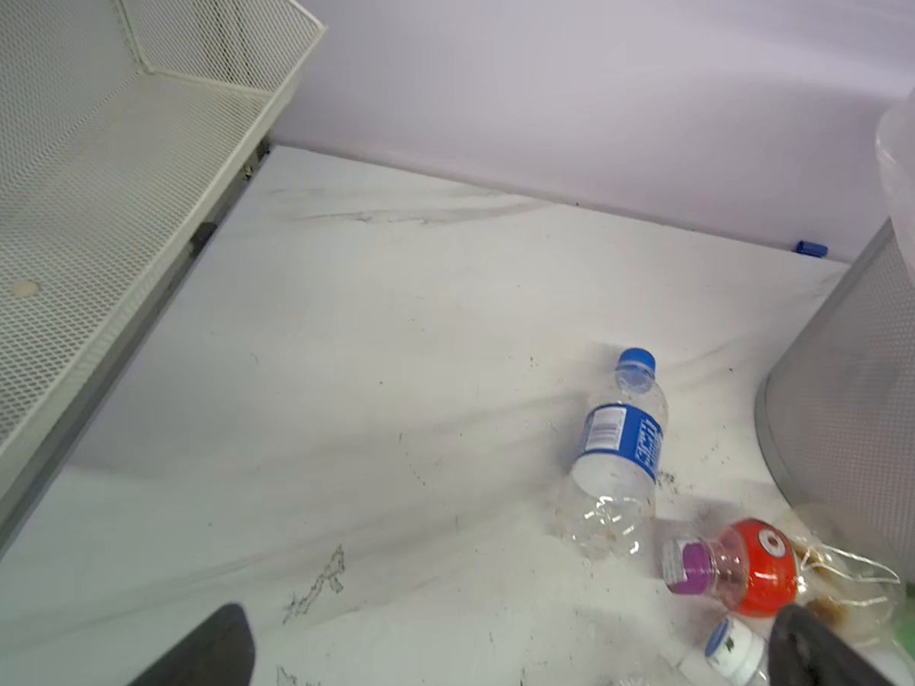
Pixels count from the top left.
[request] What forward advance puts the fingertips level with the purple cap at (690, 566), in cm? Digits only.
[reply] 16.2
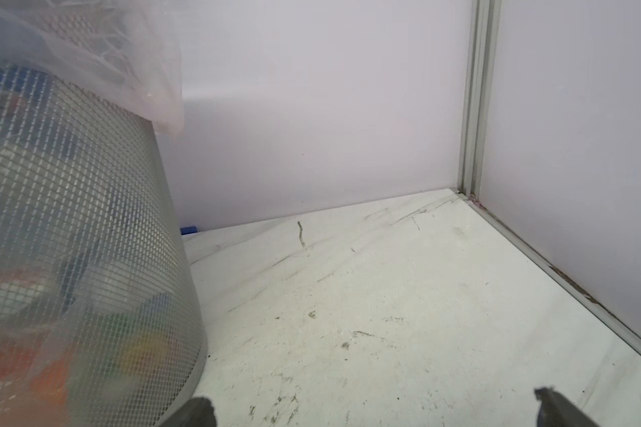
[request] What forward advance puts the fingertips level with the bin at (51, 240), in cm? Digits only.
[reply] 8.9
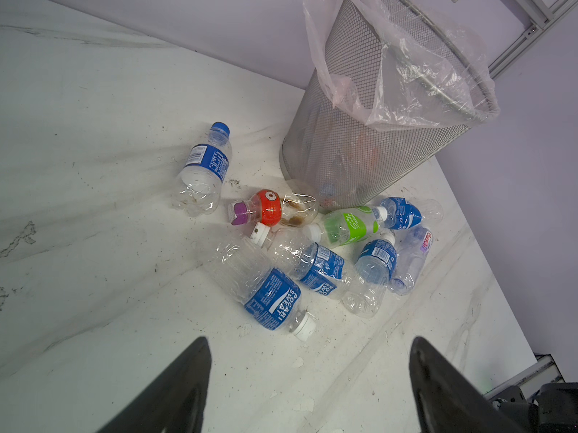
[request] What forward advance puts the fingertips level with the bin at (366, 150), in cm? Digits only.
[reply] 28.1
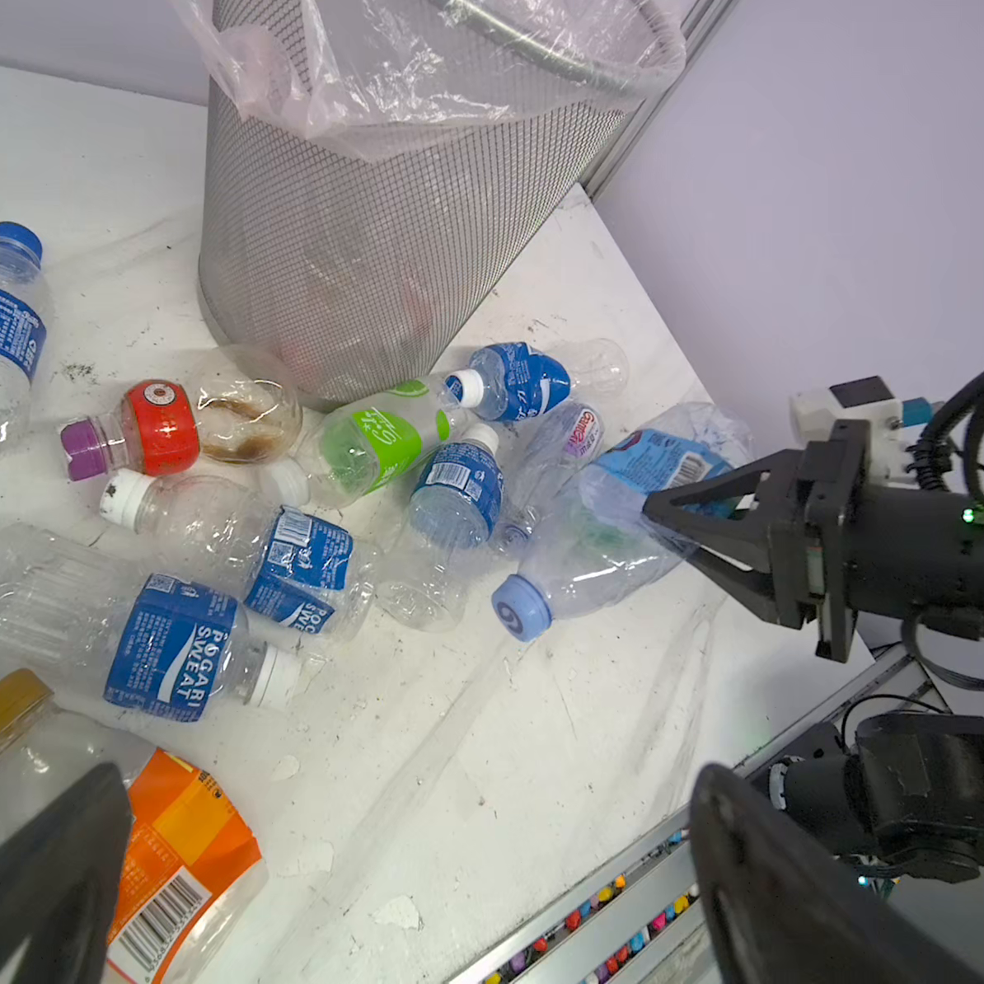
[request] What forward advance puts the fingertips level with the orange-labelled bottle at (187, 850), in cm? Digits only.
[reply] 10.3
